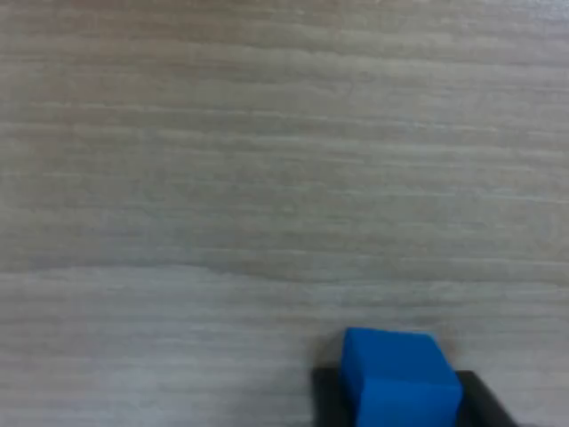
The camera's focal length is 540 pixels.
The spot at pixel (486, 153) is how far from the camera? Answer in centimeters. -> 14.4 cm
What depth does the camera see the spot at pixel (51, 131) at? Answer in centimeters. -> 13.8 cm
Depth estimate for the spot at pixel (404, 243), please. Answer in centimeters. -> 15.1 cm
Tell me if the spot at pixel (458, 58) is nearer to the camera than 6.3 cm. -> No
